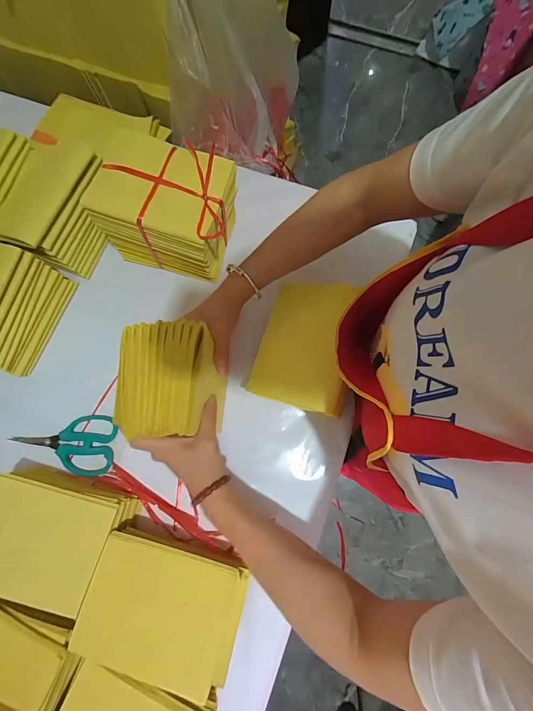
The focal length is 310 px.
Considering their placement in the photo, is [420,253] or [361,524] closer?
[420,253]

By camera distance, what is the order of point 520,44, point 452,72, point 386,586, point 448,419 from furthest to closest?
point 452,72 → point 520,44 → point 386,586 → point 448,419

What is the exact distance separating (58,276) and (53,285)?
0.053ft

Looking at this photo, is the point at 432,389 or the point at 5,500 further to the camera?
the point at 5,500

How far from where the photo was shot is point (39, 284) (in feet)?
1.488

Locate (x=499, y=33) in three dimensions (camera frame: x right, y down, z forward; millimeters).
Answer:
(1021, -1410, 1368)

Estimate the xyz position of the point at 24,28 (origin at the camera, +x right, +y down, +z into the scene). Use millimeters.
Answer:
(-410, -554, 530)

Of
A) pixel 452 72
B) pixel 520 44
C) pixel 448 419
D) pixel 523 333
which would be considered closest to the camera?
pixel 523 333

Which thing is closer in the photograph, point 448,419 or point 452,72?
point 448,419

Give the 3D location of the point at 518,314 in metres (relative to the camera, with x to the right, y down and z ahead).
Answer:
(0.132, -0.021, 0.164)

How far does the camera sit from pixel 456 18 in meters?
1.548

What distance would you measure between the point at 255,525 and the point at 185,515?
0.149 m

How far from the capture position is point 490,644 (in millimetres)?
167

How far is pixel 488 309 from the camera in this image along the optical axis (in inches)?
6.97

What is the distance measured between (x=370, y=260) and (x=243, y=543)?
44.1cm

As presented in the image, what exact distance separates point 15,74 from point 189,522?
3.037 ft

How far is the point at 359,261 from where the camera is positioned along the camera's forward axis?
0.511 meters

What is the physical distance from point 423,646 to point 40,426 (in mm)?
885

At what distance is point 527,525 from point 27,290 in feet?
1.886

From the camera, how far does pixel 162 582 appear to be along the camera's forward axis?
1.398ft

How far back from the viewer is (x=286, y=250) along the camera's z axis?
1.250ft

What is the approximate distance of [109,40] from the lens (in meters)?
0.501

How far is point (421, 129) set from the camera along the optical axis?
172.3 cm
